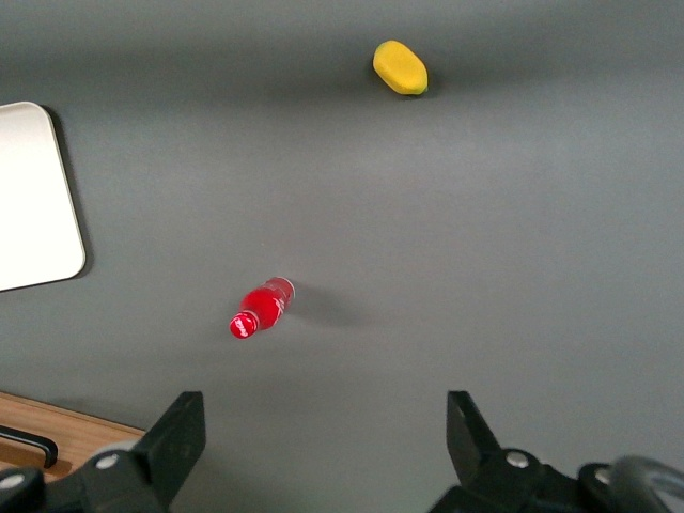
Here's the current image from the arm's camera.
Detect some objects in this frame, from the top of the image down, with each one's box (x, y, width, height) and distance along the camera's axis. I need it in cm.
- yellow mango: [373, 41, 55, 54], 53.2 cm
- red soda bottle: [230, 277, 65, 62], 49.1 cm

